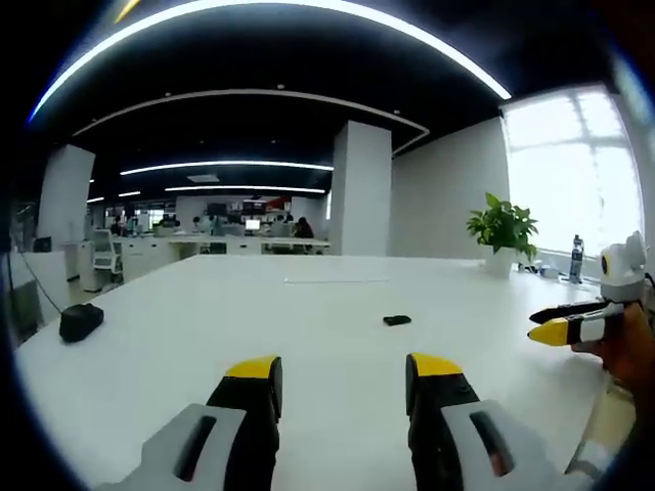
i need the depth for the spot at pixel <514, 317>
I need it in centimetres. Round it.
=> Somewhere near 29cm.
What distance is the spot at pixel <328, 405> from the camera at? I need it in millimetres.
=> 138mm or so.
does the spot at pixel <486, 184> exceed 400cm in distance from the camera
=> no
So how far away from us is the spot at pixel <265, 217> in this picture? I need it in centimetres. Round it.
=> The camera is 483cm from the spot at pixel <265, 217>.
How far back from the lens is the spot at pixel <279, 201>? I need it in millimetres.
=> Approximately 4897mm.
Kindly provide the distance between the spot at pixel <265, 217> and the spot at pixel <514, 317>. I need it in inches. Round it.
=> Close to 199in.
